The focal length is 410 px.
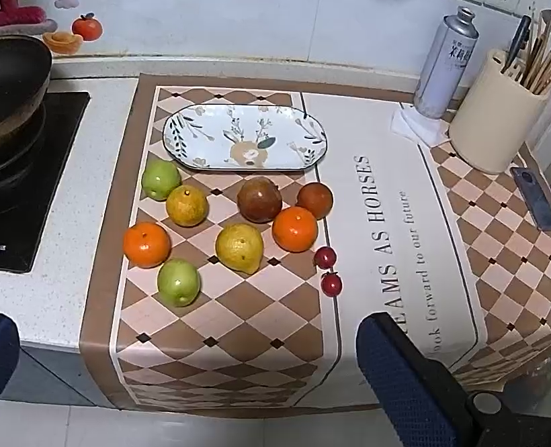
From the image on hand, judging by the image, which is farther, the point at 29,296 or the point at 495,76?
the point at 495,76

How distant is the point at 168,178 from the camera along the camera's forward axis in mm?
585

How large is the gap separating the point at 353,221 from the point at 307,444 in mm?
829

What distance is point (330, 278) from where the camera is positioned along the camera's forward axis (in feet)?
1.839

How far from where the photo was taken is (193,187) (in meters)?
0.578

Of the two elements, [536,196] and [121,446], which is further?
[121,446]

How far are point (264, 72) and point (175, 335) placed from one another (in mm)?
560

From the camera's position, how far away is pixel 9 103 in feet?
1.956

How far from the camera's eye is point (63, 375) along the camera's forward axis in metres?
0.611

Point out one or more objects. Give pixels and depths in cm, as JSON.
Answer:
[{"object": "green fruit", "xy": [179, 280], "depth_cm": 49.2}, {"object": "checked mat", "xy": [216, 330], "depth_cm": 50.9}, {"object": "yellow fruit", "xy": [240, 247], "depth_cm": 52.7}, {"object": "desk", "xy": [62, 323], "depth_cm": 47.3}, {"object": "empty oval plate", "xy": [242, 137], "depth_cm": 70.5}]

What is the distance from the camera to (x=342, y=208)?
2.156 feet

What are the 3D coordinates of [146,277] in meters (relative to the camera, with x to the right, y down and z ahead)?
(-0.171, 0.075, 0.534)

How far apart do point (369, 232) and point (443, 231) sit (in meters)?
0.142

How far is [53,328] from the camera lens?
0.466 meters

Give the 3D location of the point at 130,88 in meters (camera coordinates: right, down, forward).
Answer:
(-0.284, -0.270, 0.753)

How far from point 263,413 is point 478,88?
74.9cm

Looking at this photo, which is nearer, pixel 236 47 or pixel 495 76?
pixel 495 76

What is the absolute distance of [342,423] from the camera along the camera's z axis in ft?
3.893
